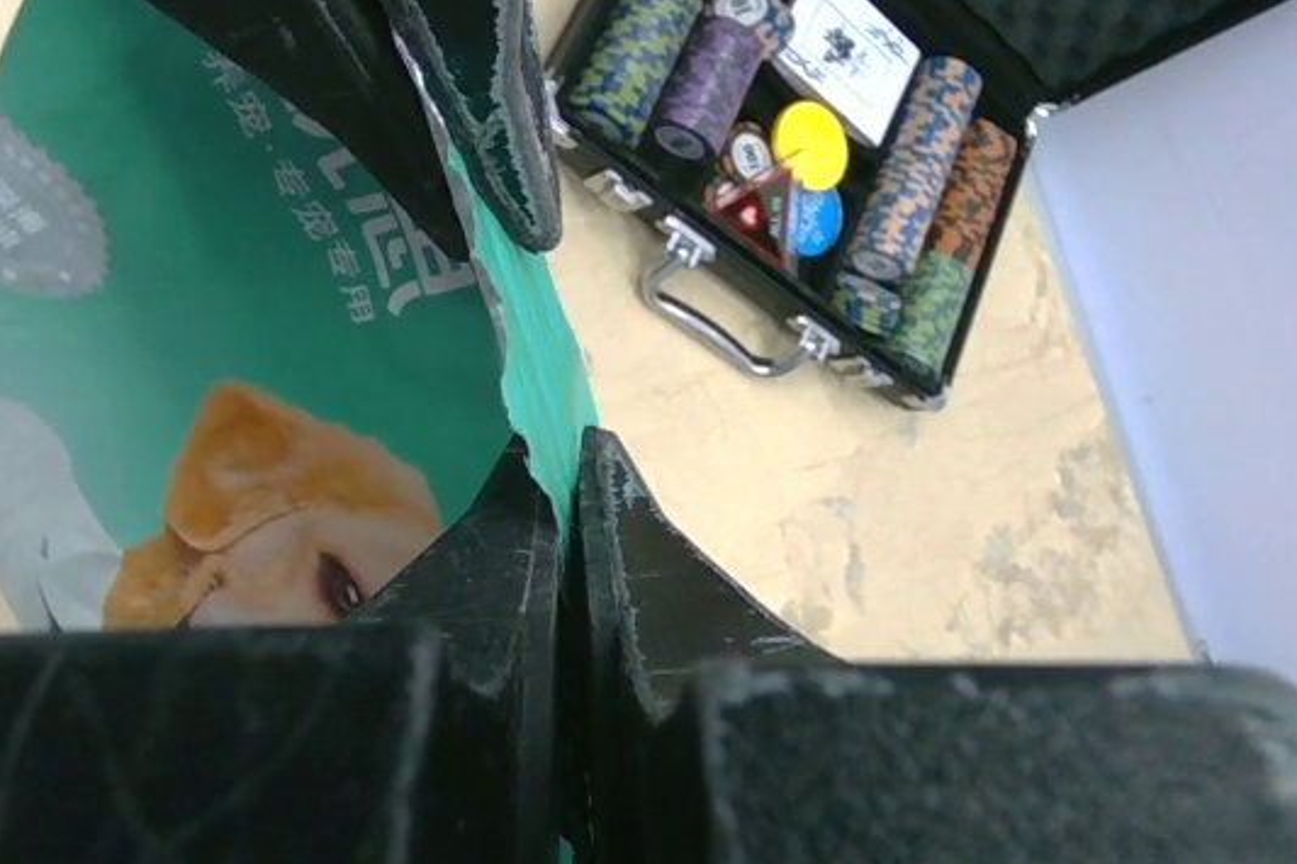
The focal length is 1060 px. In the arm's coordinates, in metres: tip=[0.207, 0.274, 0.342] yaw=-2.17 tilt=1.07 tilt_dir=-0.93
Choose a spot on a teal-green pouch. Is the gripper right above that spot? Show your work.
Teal-green pouch: at (232, 400)
Going straight down, the gripper lands at: (162, 503)
Gap right in the image ≈ -0.033 m, ignoring height (the point only appears right of the landing spot because of the viewpoint)
Gap up in the image ≈ 0.018 m
Image right, in the arm's axes = (cos(yaw), sin(yaw)) = (cos(-2.17), sin(-2.17)) = (-0.564, -0.826)
Image up, in the arm's axes = (-sin(yaw), cos(yaw)) = (0.826, -0.564)
Move = gap right · image right + gap up · image up = -0.033 · (-0.564, -0.826) + 0.018 · (0.826, -0.564) = (0.033, 0.017) m
New position = tip + move = (0.207, 0.274) + (0.033, 0.017) = (0.240, 0.291) m
Distance to move = √(0.033² + 0.017²) = 0.037 m
Lined up (within 0.02 m)? 0.037 ≥ 0.02, so no
